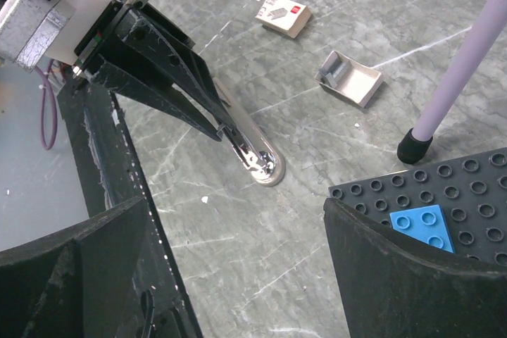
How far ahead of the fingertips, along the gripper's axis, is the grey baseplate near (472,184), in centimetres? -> 4.6 centimetres
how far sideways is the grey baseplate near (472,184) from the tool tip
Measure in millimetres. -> 165 millimetres to the right
